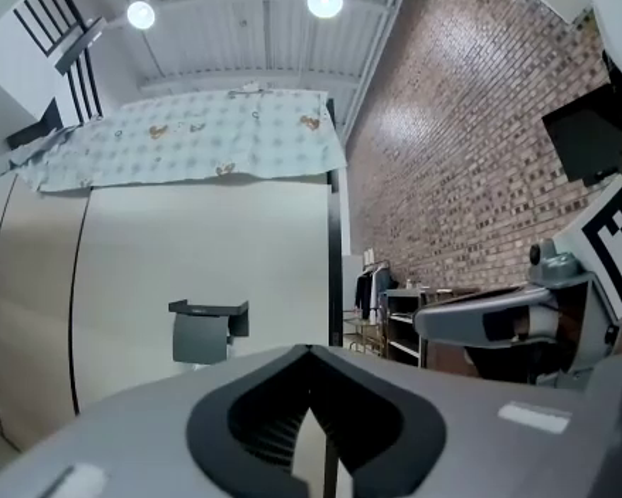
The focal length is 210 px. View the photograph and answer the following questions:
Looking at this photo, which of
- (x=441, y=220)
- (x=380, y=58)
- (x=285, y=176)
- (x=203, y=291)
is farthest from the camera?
(x=380, y=58)

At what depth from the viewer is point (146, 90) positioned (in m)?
3.73

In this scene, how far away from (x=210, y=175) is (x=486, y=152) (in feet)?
6.83

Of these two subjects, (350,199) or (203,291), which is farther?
(350,199)

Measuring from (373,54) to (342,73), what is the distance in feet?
3.30

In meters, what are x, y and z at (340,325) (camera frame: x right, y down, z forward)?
(0.081, 0.208, 0.562)

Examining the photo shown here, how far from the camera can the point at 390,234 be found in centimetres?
328.5

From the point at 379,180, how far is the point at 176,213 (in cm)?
370.5

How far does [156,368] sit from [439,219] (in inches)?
100.82

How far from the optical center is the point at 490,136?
135.6cm

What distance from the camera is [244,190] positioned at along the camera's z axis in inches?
23.92

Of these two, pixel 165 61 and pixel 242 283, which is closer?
pixel 242 283

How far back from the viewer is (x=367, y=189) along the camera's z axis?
426.7cm

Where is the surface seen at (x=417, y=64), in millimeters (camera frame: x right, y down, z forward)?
(1501, -2535, 2207)

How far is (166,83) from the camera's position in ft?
12.38

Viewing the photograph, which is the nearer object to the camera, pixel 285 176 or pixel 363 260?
pixel 285 176

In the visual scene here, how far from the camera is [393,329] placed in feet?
8.71

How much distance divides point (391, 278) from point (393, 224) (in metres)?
0.83

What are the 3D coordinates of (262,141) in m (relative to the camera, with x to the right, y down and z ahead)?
(-0.156, -0.351, 0.636)

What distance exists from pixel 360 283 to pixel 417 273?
1.09 m

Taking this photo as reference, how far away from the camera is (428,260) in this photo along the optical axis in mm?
2318

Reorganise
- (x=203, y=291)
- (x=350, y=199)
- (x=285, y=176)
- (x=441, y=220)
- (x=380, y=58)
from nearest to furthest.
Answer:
(x=203, y=291)
(x=285, y=176)
(x=441, y=220)
(x=380, y=58)
(x=350, y=199)

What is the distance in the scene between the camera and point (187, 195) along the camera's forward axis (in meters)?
0.59
